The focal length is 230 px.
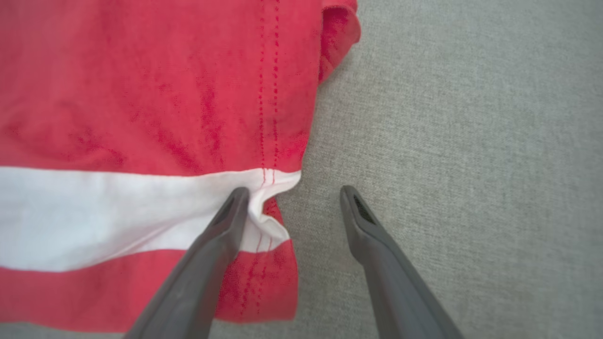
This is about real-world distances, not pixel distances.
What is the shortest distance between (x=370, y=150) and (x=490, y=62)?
0.10 metres

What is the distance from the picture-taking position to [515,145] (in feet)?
0.36

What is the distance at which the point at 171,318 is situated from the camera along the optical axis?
5.4 centimetres

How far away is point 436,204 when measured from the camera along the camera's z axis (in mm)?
100

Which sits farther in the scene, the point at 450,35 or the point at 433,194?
the point at 450,35

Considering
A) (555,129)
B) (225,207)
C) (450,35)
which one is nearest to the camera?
(225,207)

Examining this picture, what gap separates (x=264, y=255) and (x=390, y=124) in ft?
0.27

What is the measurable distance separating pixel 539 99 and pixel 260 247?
0.549 ft

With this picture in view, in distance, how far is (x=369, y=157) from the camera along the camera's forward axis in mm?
106

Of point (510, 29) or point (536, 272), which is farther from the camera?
point (510, 29)

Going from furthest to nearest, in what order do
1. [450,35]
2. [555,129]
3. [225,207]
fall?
[450,35] → [555,129] → [225,207]

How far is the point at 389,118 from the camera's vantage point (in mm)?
113

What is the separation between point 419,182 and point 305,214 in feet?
0.17

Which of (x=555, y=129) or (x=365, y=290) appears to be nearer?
(x=365, y=290)

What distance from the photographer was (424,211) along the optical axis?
98 millimetres

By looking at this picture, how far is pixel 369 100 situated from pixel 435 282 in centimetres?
8.6

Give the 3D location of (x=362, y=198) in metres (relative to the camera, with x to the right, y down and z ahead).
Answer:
(0.025, 0.012, 0.091)

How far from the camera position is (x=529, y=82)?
0.13m

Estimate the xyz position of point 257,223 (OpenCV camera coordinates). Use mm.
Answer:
(-17, 22, 92)

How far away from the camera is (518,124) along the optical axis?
0.378 ft

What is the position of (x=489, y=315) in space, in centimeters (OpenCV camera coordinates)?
(7.4, 5.7, 8.6)

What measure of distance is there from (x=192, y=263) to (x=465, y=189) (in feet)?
0.37

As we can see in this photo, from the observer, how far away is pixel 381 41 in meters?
0.13
